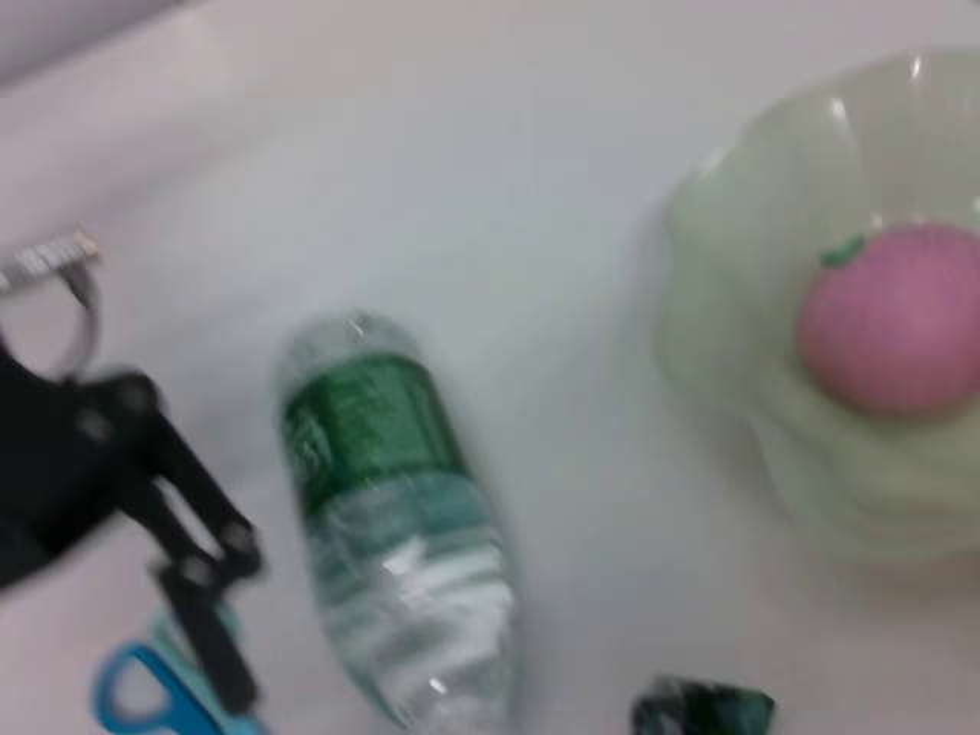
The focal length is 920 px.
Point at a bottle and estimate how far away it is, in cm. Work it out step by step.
Pixel: (398, 535)
Opposite edges: (308, 550), (493, 511)
Size in the image = √((493 - 308)² + (550 - 511)²) = 189 px
True size ≈ 6.0 cm
Distance from the camera = focal length · true size / size in the image = 920 · 6.0 / 189 = 29.2 cm
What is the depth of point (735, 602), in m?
0.298
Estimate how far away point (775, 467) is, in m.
0.266
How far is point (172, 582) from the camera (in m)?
0.225
